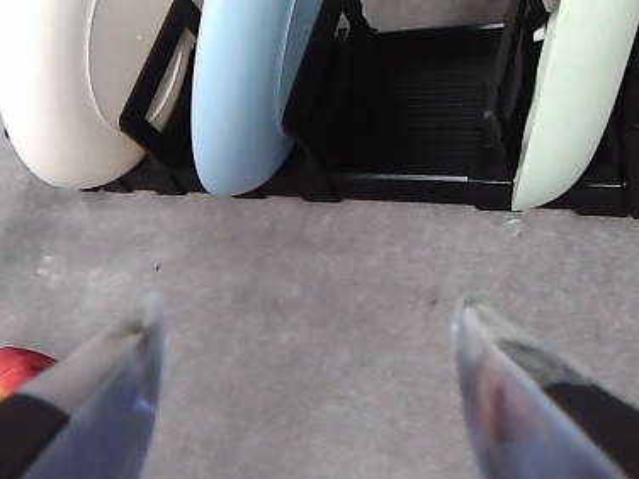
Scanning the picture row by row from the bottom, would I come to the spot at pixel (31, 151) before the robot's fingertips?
No.
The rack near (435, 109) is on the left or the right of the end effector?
Right.
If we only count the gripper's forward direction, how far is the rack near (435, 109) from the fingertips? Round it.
32 cm.
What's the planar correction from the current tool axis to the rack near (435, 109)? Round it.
Right 7 cm and down 5 cm.
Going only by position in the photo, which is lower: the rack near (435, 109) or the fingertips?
The fingertips.
